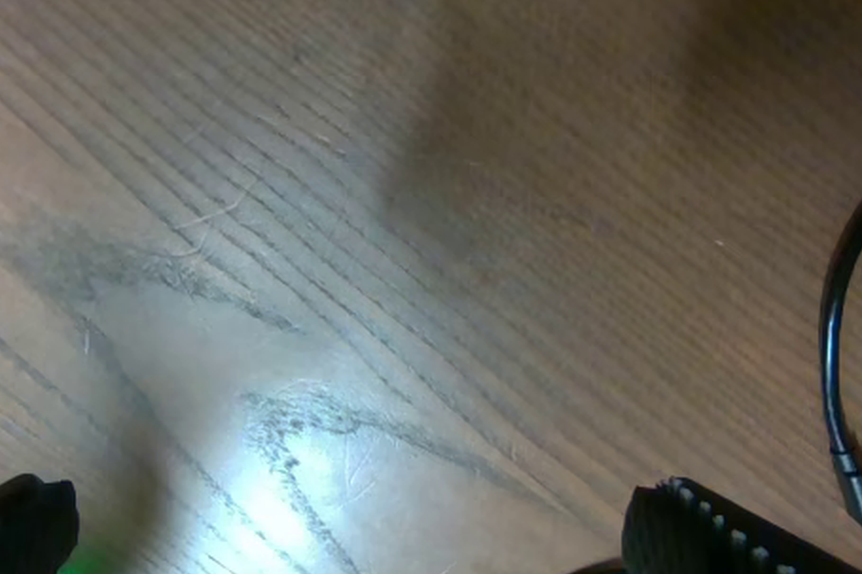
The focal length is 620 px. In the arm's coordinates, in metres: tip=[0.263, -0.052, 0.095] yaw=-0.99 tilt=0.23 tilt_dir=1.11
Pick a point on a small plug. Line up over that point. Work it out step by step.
Small plug: at (855, 484)
Going straight down, the gripper lands at: (388, 315)
Error right in the image ~ 0.146 m
Error up in the image ~ -0.047 m
Image right, in the arm's axes = (cos(yaw), sin(yaw)) = (cos(-0.99), sin(-0.99)) = (0.549, -0.836)
Image up, in the arm's axes = (-sin(yaw), cos(yaw)) = (0.836, 0.549)
Move = error right * image right + error up * image up = 0.146 * (0.549, -0.836) + (-0.047) * (0.836, 0.549) = (0.041, -0.148) m
New position = tip + move = (0.263, -0.052) + (0.041, -0.148) = (0.304, -0.200) m
Distance to move = sqrt(0.041**2 + (-0.148)**2) = 0.154 m
Already lined up (within 0.02 m)? 0.154 >= 0.02, so no
